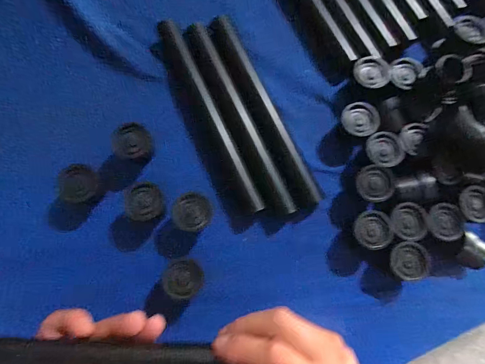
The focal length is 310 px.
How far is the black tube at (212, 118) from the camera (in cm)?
31.1
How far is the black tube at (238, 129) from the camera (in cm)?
31.3
